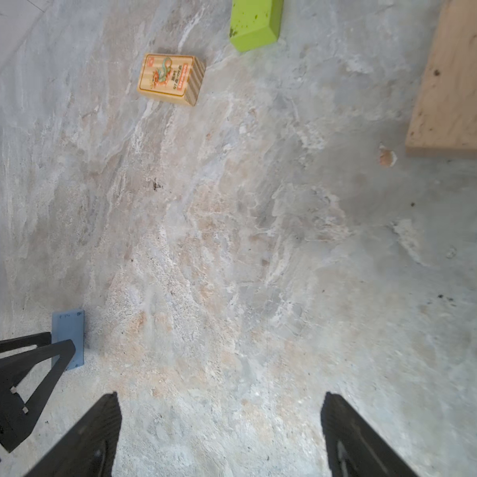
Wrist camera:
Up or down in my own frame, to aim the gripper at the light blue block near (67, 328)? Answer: Down
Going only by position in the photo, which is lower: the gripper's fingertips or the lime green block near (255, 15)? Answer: The gripper's fingertips
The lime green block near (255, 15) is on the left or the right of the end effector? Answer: Right
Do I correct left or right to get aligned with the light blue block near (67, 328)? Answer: Left
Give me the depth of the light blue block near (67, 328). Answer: Around 29.2 centimeters
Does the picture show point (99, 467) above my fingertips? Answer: No
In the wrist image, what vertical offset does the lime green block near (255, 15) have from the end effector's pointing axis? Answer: Up by 13.9 centimeters
